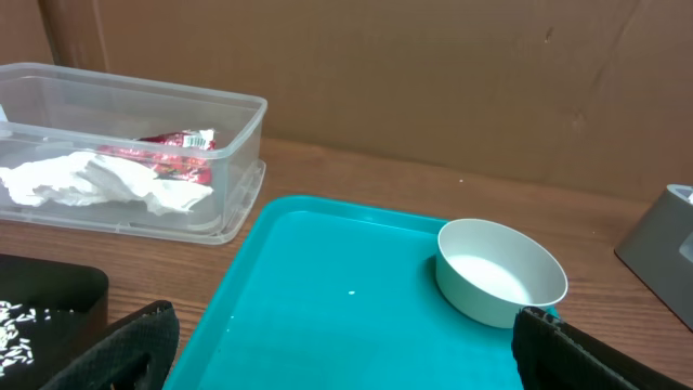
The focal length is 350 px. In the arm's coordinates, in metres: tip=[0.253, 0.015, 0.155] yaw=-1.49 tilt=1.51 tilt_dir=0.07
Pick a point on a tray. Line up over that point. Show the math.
Tray: pixel (330, 317)
Going straight down, the gripper lands: below the picture
Gap right in the picture ≈ 0.012 m
Gap up in the picture ≈ 0.141 m
Picture right, in the arm's axes = (cos(yaw), sin(yaw)) = (cos(-1.49), sin(-1.49)) = (0.081, -0.997)
Picture up, in the arm's axes = (-sin(yaw), cos(yaw)) = (0.997, 0.081)
Move = gap right × picture right + gap up × picture up = 0.012 × (0.081, -0.997) + 0.141 × (0.997, 0.081) = (0.142, -0.001) m
Goal = tip + move = (0.253, 0.015) + (0.142, -0.001) = (0.395, 0.014) m
Length of the move = √(0.142² + (-0.001)²) = 0.142 m
Lined up already (within 0.02 m)? 0.142 ≥ 0.02, so no
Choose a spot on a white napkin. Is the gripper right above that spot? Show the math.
White napkin: pixel (85, 178)
Going straight down, the gripper lands: below the picture
Gap right in the picture ≈ -0.235 m
Gap up in the picture ≈ 0.231 m
Picture right, in the arm's axes = (cos(yaw), sin(yaw)) = (cos(-1.49), sin(-1.49)) = (0.081, -0.997)
Picture up, in the arm's axes = (-sin(yaw), cos(yaw)) = (0.997, 0.081)
Move = gap right × picture right + gap up × picture up = -0.235 × (0.081, -0.997) + 0.231 × (0.997, 0.081) = (0.211, 0.253) m
Goal = tip + move = (0.253, 0.015) + (0.211, 0.253) = (0.464, 0.268) m
Length of the move = √(0.211² + 0.253²) = 0.329 m
Lined up (within 0.02 m)? 0.329 ≥ 0.02, so no
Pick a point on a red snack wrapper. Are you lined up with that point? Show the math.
Red snack wrapper: pixel (174, 167)
Going straight down, the gripper lands: below the picture
Gap right in the picture ≈ -0.146 m
Gap up in the picture ≈ 0.225 m
Picture right, in the arm's axes = (cos(yaw), sin(yaw)) = (cos(-1.49), sin(-1.49)) = (0.081, -0.997)
Picture up, in the arm's axes = (-sin(yaw), cos(yaw)) = (0.997, 0.081)
Move = gap right × picture right + gap up × picture up = -0.146 × (0.081, -0.997) + 0.225 × (0.997, 0.081) = (0.212, 0.164) m
Goal = tip + move = (0.253, 0.015) + (0.212, 0.164) = (0.465, 0.179) m
Length of the move = √(0.212² + 0.164²) = 0.268 m
Lined up (within 0.02 m)? 0.268 ≥ 0.02, so no
